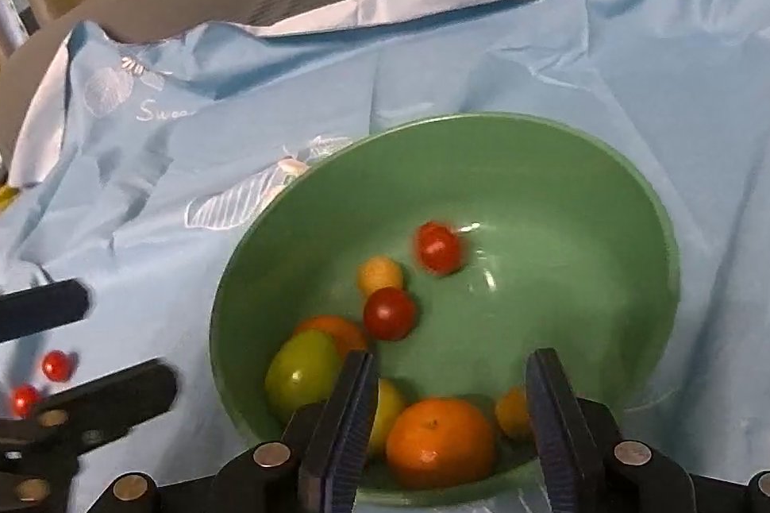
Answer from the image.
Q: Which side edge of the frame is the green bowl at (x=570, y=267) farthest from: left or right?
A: left
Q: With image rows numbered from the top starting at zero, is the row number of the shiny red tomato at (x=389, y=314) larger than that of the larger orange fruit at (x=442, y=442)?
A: no
